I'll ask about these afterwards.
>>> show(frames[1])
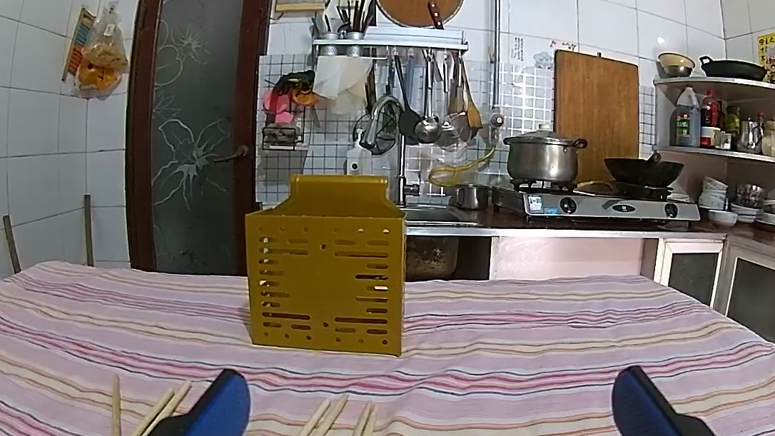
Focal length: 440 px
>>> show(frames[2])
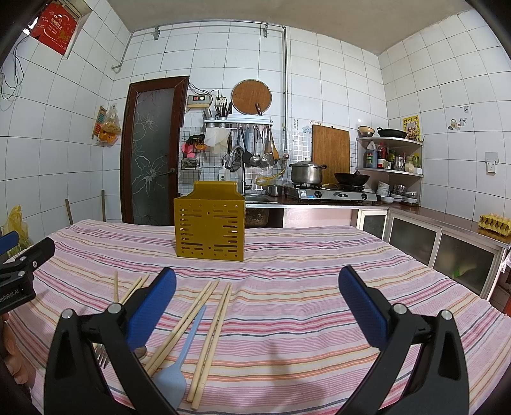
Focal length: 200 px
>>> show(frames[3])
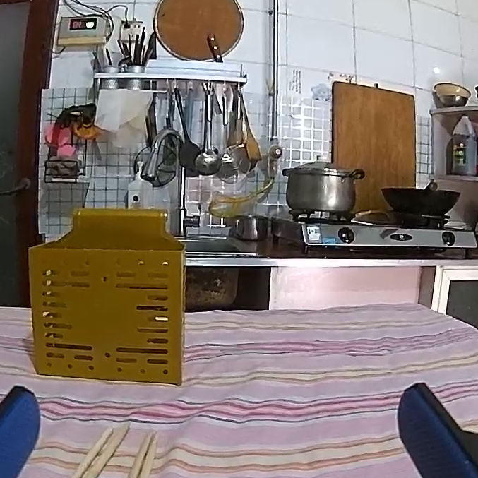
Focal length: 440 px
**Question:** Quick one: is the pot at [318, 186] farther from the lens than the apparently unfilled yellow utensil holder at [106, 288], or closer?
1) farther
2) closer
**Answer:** 1

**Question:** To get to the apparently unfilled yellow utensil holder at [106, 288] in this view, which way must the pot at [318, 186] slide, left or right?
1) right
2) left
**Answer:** 2

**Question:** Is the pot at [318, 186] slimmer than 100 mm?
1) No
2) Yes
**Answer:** 1

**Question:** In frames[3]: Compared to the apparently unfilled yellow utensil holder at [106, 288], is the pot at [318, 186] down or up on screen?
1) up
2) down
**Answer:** 1

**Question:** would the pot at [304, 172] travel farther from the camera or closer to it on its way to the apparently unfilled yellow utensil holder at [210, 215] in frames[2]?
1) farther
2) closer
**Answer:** 2

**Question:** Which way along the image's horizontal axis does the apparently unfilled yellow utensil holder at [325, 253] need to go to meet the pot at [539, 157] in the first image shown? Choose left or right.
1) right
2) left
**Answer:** 1

